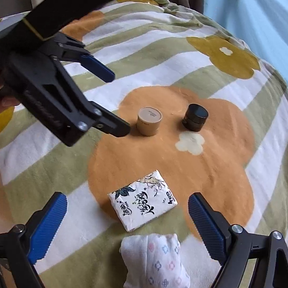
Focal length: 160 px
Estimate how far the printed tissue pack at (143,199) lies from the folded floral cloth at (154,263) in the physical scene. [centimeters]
6.8 centimeters
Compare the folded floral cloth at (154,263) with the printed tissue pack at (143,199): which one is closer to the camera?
the folded floral cloth
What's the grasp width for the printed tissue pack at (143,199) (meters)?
0.062 meters
